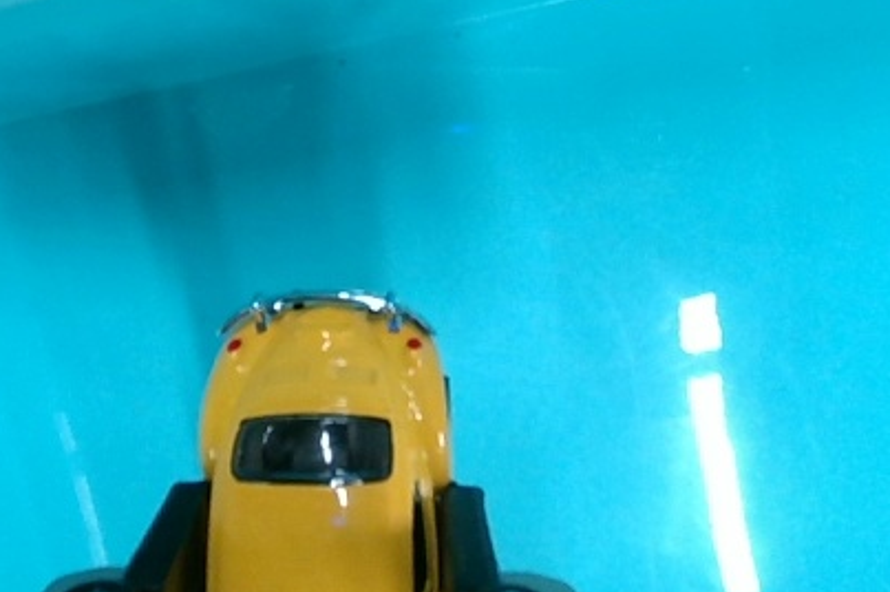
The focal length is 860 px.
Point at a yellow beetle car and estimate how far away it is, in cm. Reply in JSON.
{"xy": [325, 418], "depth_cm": 14.2}
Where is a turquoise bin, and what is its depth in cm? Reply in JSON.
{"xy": [694, 104], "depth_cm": 21.1}
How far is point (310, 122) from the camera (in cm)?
22.1
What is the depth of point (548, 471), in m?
0.229
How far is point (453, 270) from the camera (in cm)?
22.3
